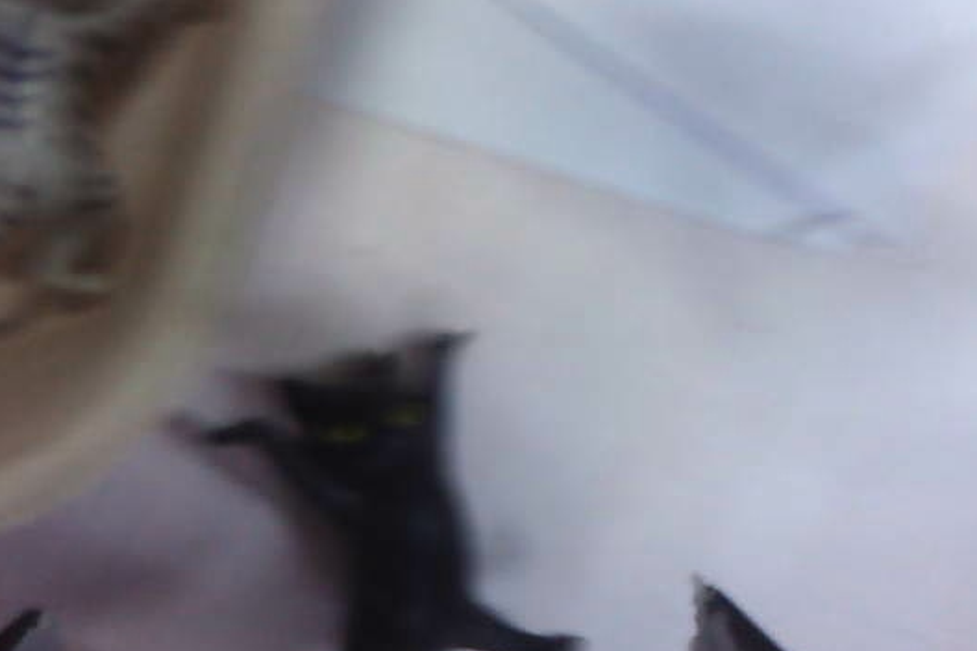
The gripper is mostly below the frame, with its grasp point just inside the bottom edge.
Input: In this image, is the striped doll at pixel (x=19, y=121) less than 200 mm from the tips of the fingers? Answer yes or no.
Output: Yes
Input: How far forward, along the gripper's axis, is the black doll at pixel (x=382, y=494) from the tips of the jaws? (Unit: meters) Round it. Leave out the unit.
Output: 0.03
